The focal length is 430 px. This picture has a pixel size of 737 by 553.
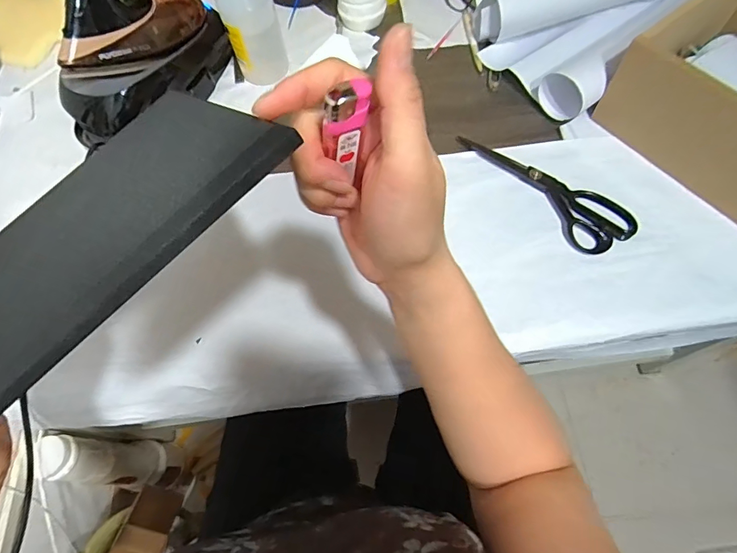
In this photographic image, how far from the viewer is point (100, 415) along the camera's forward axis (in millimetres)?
500

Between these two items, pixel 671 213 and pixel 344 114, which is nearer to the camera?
pixel 344 114

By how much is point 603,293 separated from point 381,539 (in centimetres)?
37.1

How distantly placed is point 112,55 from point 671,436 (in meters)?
1.32

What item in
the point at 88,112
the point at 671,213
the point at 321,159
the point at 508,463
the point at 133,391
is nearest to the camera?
the point at 321,159

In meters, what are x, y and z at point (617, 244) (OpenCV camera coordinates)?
(0.304, -0.039, 0.521)

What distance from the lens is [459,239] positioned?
1.883 ft

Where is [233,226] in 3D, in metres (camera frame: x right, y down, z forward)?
(-0.174, -0.064, 0.552)

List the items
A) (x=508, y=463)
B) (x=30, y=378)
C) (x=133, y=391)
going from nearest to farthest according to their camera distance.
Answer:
(x=30, y=378), (x=508, y=463), (x=133, y=391)

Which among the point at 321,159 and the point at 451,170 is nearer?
the point at 321,159

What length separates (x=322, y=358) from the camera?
1.579ft

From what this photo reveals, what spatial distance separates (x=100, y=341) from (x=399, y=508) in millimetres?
397

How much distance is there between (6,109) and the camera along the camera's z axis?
26.92 inches

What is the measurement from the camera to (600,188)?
1.859 ft

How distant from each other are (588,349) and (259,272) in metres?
0.41

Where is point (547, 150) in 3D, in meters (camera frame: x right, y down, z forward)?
(0.244, -0.171, 0.582)

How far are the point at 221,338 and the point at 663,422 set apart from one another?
3.482ft

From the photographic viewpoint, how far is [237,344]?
19.37 inches

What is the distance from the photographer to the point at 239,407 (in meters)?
0.52

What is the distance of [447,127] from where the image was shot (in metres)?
0.61

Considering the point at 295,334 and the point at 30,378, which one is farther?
the point at 295,334

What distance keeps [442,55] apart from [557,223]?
34.0cm

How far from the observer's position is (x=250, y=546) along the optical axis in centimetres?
29.5
